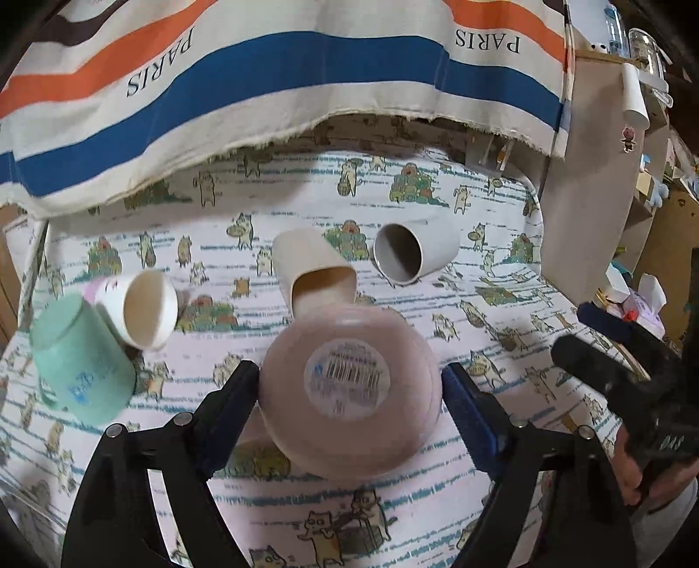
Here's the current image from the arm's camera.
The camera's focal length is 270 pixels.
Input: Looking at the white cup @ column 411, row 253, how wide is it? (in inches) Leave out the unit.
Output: 2.7
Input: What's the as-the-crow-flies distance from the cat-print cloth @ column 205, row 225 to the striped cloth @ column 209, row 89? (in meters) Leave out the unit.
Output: 0.197
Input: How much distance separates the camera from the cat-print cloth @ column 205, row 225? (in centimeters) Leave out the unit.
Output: 32.4
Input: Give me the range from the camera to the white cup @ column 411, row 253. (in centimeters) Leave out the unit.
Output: 38.3
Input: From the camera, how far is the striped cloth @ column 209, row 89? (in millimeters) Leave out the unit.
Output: 165
